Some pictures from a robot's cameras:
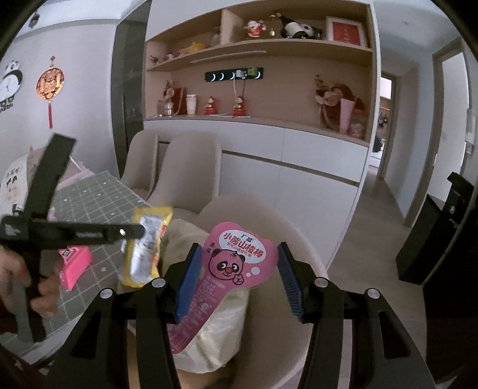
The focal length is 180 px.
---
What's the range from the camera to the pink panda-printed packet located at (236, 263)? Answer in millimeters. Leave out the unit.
109
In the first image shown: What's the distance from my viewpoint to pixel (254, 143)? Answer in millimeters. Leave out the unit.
942
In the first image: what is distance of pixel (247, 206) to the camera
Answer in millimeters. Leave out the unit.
329
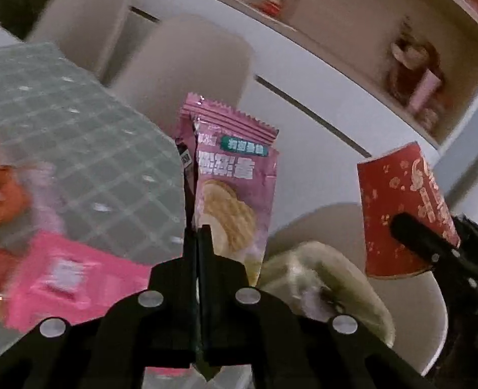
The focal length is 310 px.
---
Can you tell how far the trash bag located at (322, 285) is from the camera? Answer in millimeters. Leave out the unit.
487
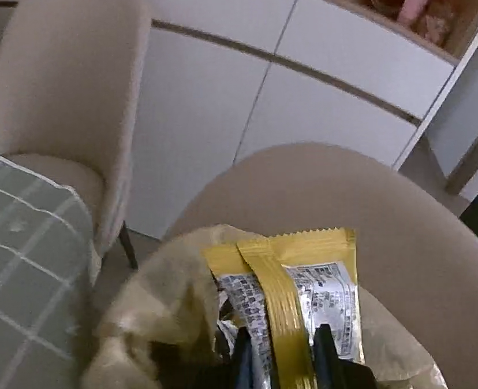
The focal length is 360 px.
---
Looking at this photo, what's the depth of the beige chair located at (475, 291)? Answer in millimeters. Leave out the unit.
221
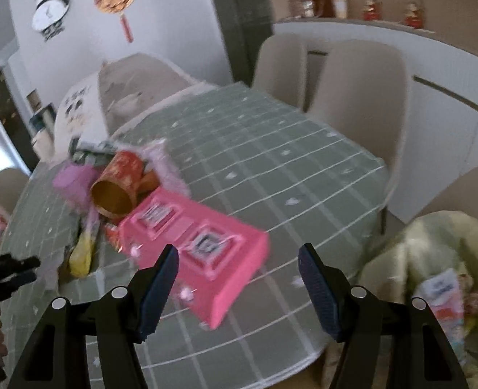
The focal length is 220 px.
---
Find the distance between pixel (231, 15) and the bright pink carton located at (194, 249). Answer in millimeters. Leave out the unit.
1911
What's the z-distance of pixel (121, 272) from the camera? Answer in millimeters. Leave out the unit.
247
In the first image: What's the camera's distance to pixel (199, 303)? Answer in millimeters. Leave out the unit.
100
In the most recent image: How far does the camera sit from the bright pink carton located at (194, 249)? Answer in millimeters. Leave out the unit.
208
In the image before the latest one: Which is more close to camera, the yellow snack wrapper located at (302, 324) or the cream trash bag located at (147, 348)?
yellow snack wrapper
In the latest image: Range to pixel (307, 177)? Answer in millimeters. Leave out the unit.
301
